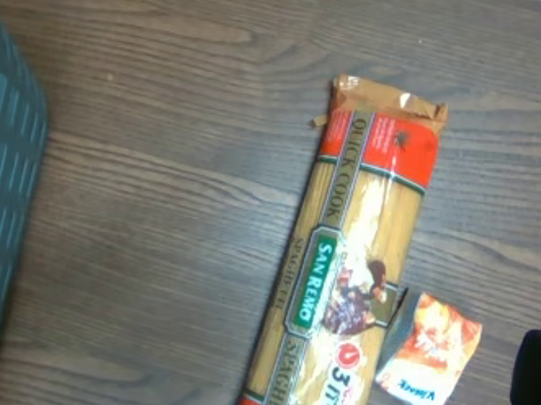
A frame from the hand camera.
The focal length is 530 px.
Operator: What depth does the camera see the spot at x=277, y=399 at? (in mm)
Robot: roughly 374 millimeters
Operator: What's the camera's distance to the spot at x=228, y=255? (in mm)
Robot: roughly 413 millimeters
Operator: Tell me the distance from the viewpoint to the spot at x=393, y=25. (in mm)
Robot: roughly 447 millimeters
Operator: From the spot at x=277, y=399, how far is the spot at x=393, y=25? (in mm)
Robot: roughly 310 millimeters
